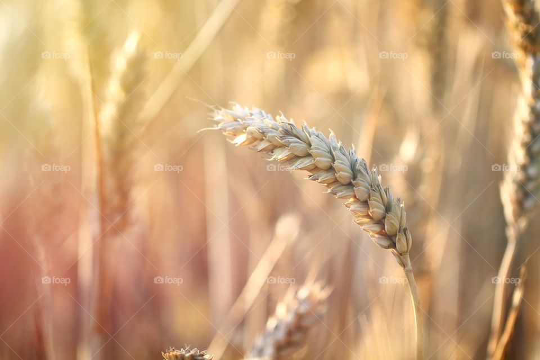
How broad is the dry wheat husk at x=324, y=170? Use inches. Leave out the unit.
0.6

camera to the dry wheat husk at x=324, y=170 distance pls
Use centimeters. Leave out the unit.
16.7

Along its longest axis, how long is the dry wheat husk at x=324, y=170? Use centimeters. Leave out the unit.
8.2

